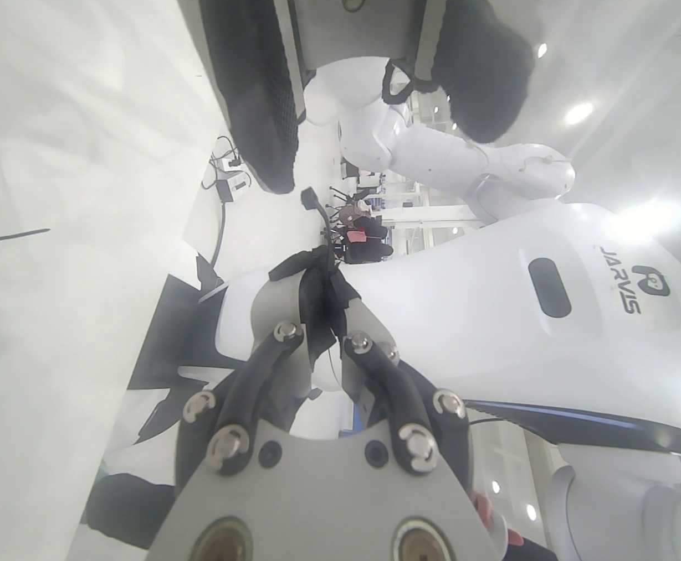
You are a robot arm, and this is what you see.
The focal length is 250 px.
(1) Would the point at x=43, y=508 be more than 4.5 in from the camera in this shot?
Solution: Yes.
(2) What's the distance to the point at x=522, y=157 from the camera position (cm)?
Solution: The estimated depth of the point at x=522, y=157 from the camera is 41.3 cm.
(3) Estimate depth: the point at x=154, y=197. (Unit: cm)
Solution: The range from the camera to the point at x=154, y=197 is 32.0 cm.
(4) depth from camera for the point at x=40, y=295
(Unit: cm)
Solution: Along the camera's viewing axis, the point at x=40, y=295 is 20.8 cm out.
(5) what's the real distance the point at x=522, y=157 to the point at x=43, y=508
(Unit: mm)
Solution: The point at x=522, y=157 and the point at x=43, y=508 are 721 mm apart.
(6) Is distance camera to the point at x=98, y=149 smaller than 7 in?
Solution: No.
